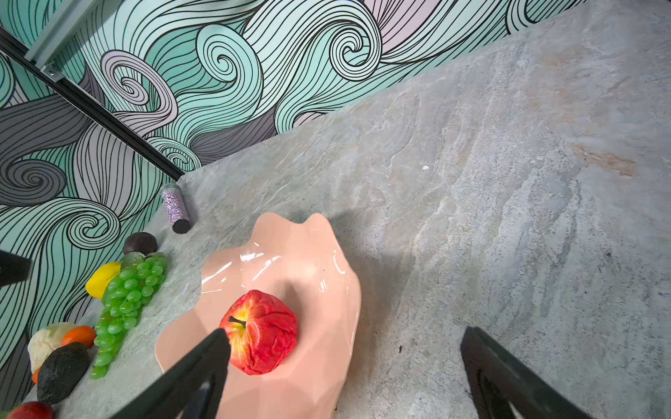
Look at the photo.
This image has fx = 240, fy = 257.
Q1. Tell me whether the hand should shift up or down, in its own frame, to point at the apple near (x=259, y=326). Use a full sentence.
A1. In the gripper's own frame, the vertical direction toward the apple near (x=259, y=326) is down.

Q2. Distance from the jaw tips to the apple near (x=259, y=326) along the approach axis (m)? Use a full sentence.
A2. To be level with the apple near (x=259, y=326), the gripper must still advance 0.086 m.

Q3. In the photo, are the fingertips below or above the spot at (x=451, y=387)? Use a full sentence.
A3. The fingertips appear above the spot at (x=451, y=387) in the photo.

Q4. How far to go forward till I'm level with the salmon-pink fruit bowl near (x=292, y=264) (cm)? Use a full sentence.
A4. The approach depth from the fingertips to the salmon-pink fruit bowl near (x=292, y=264) is about 18.1 cm.

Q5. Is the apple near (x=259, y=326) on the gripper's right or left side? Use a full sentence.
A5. The lateral correction needed for the apple near (x=259, y=326) is to the left.

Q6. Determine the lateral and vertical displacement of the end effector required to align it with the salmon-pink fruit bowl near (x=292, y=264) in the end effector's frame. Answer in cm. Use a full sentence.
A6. Aligning the claw with the salmon-pink fruit bowl near (x=292, y=264) in the gripper's own frame takes 6.5 cm to the left and 11.3 cm down.

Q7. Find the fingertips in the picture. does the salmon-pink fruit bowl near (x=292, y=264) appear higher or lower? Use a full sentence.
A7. In the picture, the salmon-pink fruit bowl near (x=292, y=264) appears higher than the fingertips.

